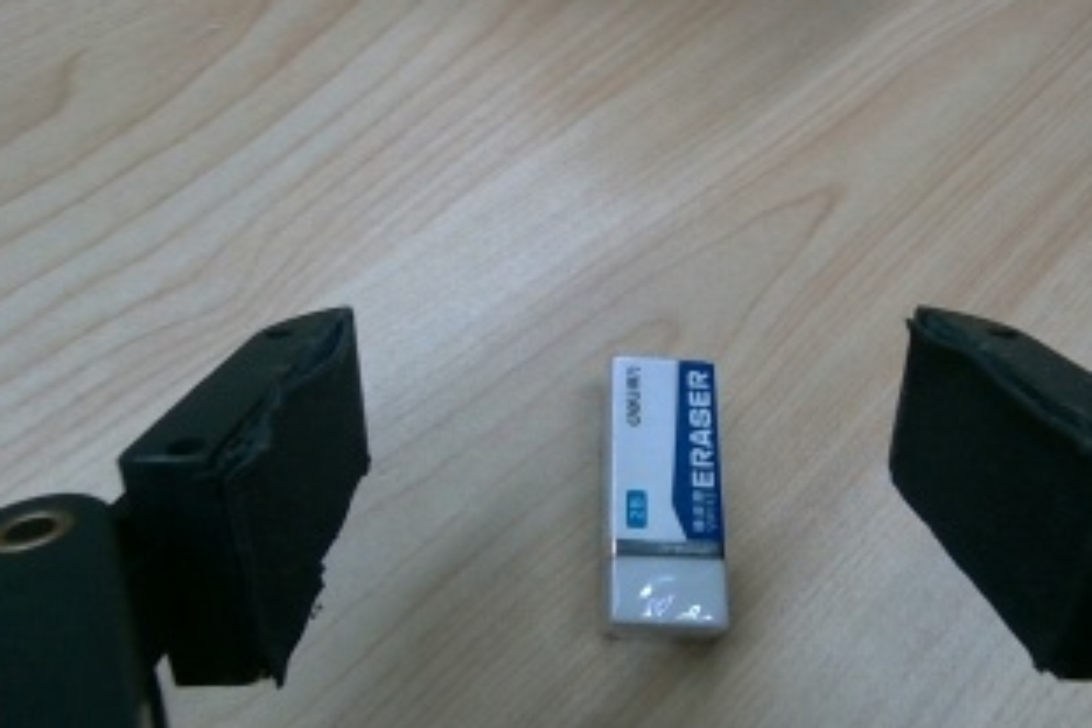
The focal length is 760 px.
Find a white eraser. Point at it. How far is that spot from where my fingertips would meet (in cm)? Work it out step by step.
Where the fingertips would meet: at (649, 388), depth ≈ 11.2 cm
White eraser: at (666, 498), depth ≈ 11.4 cm
Forward = object depth - fingertip depth = 11.4 - 11.2 = 0.2 cm
Right of the fingertips ≈ 0.3 cm
Down from the fingertips ≈ 1.7 cm
Distance = sqrt(forward^2 + right^2 + down^2) = sqrt(0.2^2 + 0.3^2 + 1.7^2) = 1.7 cm
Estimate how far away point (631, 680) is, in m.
0.11
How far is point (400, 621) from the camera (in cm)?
11.6
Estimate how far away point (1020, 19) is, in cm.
18.8
